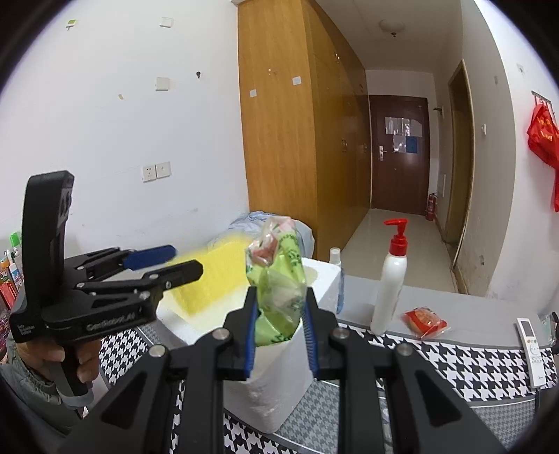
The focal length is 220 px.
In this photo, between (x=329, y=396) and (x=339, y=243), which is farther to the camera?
(x=339, y=243)

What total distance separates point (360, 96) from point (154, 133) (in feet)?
8.856

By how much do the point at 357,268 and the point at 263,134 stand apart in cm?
141.2

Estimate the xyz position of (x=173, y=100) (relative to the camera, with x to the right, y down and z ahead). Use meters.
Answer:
(-0.622, -0.806, 0.947)

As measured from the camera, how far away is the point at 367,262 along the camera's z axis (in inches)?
77.00

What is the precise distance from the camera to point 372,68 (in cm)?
252.9

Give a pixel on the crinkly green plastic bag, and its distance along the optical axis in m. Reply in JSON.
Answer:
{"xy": [277, 279], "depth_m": 0.101}

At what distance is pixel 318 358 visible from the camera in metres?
0.068

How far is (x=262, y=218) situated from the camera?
1595mm

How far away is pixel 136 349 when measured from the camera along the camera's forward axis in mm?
298

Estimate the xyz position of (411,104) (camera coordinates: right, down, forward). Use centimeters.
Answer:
(215.9, -218.6, 251.9)

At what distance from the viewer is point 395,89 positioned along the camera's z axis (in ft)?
8.359

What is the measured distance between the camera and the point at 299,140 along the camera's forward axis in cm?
130.2

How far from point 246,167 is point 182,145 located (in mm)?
599

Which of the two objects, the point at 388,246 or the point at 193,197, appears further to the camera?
the point at 388,246

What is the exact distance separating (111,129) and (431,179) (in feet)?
13.106

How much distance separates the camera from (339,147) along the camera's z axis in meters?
1.687

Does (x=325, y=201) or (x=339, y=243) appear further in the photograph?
(x=339, y=243)
